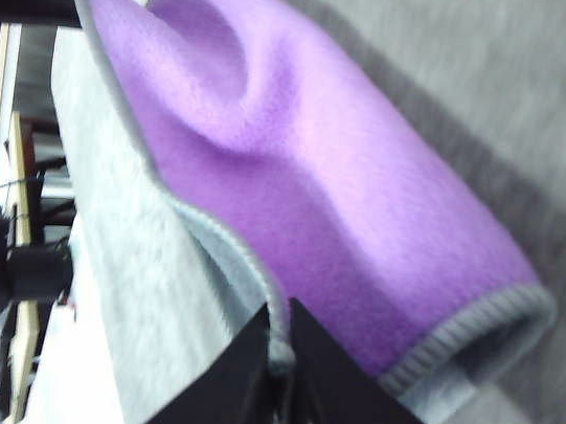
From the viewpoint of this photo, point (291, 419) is 10 cm away.
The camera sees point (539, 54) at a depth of 11 cm.
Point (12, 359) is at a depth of 96 cm.
